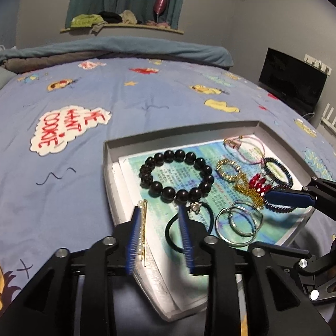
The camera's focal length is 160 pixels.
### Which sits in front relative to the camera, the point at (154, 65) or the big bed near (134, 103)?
The big bed near (134, 103), by the look of it.

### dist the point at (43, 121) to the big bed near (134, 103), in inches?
Approximately 7.9 inches.

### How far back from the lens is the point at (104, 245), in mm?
The point at (104, 245) sits about 71 millimeters away.

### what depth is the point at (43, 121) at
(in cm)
The depth is 23.3 centimeters.

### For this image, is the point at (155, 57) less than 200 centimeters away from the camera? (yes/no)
Yes.

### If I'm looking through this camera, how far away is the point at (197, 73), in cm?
It's roughly 66.8 centimeters from the lens.

